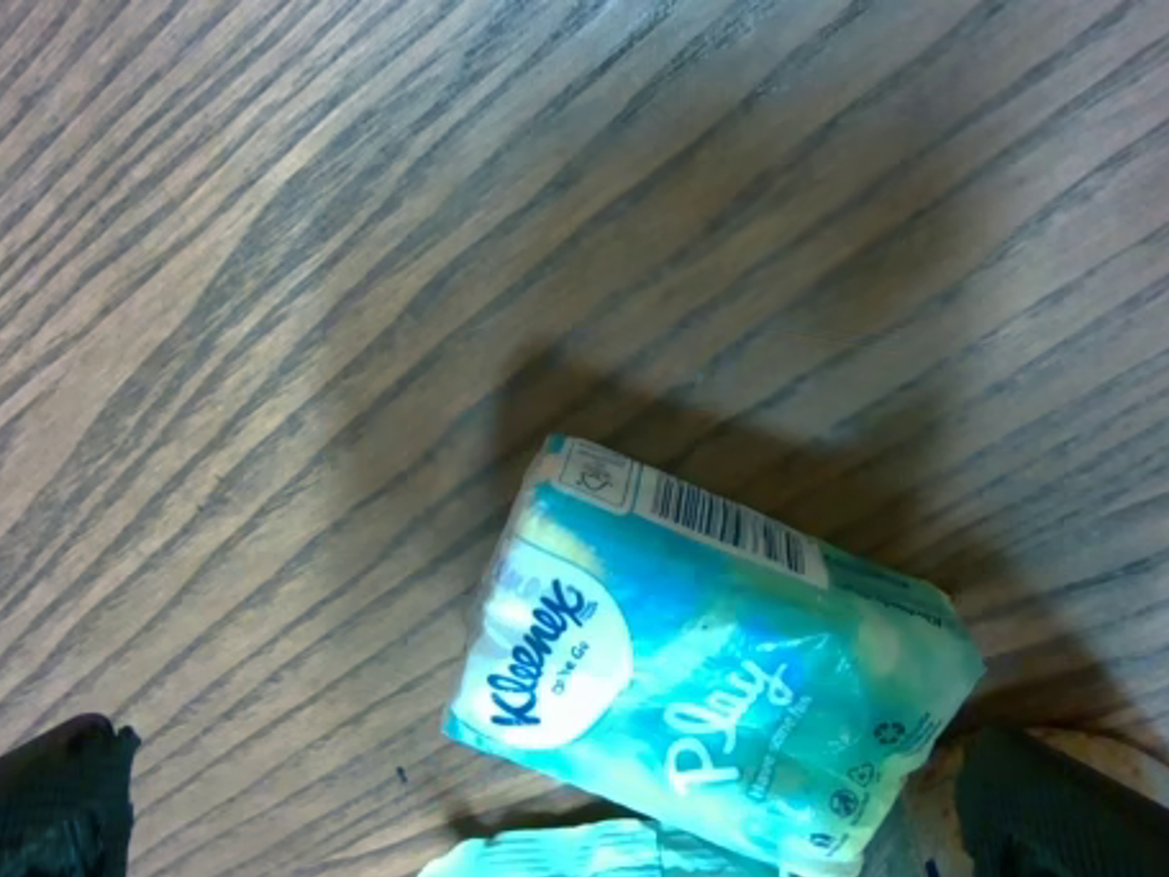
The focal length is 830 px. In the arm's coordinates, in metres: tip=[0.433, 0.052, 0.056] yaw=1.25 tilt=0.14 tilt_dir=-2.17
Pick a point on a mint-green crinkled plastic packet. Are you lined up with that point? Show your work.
Mint-green crinkled plastic packet: at (716, 670)
Spot straight below the gripper: (594, 602)
Error right in the image ≈ 0.019 m
Error up in the image ≈ -0.010 m
Image right, in the arm's axes = (cos(yaw), sin(yaw)) = (cos(1.25), sin(1.25)) = (0.315, 0.949)
Image up, in the arm's axes = (-sin(yaw), cos(yaw)) = (-0.949, 0.315)
Move = error right · image right + error up · image up = 0.019 · (0.315, 0.949) + (-0.010) · (-0.949, 0.315) = (0.015, 0.015) m
Target = tip + move = (0.433, 0.052) + (0.015, 0.015) = (0.448, 0.067) m
Length of the move = √(0.015² + 0.015²) = 0.021 m
Lined up (within 0.02 m)? 0.021 ≥ 0.02, so no
